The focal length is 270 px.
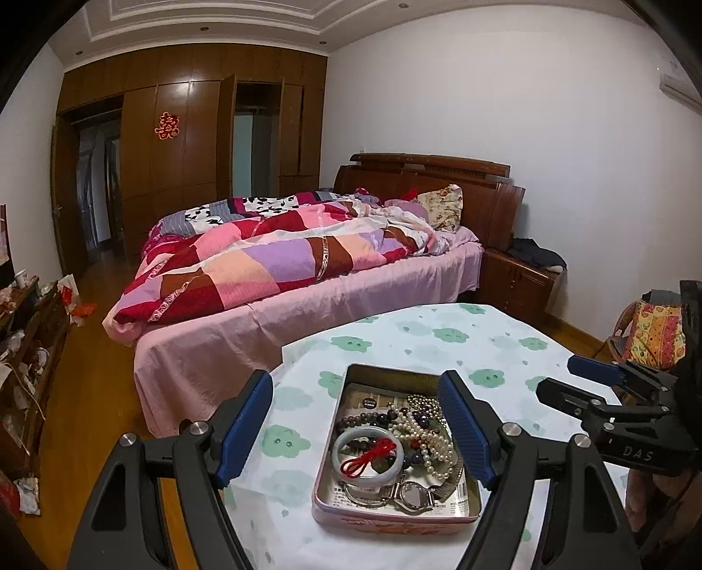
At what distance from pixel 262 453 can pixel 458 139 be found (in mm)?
2417

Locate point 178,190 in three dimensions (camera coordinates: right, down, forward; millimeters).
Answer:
(-1975, -1267, 2385)

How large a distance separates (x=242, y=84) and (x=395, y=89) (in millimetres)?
1838

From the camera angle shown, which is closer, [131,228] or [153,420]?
[153,420]

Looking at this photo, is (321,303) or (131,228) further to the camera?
(131,228)

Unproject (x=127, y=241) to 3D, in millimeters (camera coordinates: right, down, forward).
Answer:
(-2550, -687, 2185)

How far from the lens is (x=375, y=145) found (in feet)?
8.471

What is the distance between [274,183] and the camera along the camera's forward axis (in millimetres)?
3054

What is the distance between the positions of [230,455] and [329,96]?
400.0 centimetres

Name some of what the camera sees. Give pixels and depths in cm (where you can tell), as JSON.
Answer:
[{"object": "pearl necklace", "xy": [421, 432]}, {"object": "wristwatch", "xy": [413, 493], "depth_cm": 21.0}, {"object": "patchwork quilt", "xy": [281, 263], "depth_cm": 92.8}, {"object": "wooden nightstand", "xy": [518, 281], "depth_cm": 147.0}, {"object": "pink tin box", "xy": [386, 520], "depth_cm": 16.4}, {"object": "jade bangle", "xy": [367, 452]}]

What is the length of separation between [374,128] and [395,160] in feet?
2.055

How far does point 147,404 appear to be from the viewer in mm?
611

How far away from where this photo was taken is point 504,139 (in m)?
1.539

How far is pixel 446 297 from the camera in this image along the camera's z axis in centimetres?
148.3

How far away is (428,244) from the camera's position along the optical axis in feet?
4.660

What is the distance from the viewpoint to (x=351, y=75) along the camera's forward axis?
2497 millimetres

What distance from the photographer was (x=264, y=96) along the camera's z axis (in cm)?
273.1

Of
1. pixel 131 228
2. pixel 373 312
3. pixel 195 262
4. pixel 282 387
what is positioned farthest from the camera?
pixel 131 228
